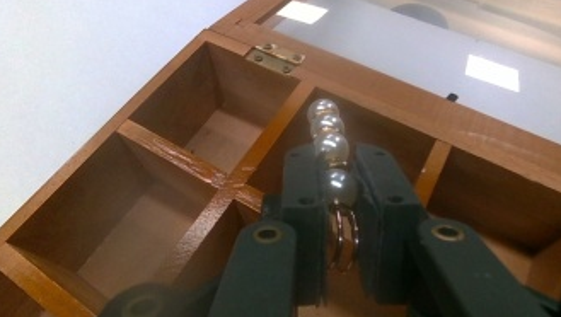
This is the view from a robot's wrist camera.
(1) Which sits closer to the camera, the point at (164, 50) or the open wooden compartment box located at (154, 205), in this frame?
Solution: the open wooden compartment box located at (154, 205)
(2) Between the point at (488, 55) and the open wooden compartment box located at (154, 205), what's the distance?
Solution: 22.1 centimeters
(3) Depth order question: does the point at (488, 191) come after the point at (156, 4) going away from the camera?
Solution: no
